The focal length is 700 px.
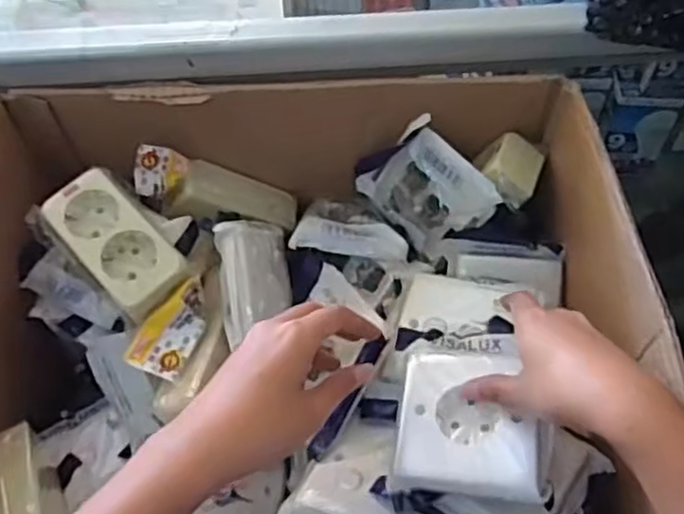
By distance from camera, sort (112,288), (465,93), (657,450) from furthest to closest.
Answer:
1. (465,93)
2. (112,288)
3. (657,450)

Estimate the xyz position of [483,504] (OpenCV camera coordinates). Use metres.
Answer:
(0.087, 0.149, 0.439)

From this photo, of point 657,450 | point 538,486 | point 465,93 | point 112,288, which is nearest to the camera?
point 657,450

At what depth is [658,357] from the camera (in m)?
0.411

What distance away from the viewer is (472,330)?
0.494 metres

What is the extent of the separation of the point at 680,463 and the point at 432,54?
35.6 centimetres

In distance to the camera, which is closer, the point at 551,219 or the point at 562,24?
the point at 562,24

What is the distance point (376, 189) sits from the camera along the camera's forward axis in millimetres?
606

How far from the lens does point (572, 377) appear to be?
36.0cm

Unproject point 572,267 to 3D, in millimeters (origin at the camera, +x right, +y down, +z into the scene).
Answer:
(184, 7, 555)

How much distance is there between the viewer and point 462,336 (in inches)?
19.24

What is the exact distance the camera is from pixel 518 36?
529 millimetres

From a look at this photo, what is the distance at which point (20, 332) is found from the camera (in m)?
0.582

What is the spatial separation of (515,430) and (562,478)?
0.179ft

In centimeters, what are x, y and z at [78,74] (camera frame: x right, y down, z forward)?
(-20.2, -14.1, 52.7)

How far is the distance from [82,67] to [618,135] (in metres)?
0.506

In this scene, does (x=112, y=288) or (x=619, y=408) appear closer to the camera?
(x=619, y=408)

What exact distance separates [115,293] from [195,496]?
21.2 centimetres

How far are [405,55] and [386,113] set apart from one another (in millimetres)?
51

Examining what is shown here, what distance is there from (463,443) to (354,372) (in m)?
0.086

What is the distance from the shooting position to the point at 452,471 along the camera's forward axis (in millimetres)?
431

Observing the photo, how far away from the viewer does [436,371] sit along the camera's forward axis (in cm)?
46.4

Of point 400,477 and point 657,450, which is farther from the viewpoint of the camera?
point 400,477
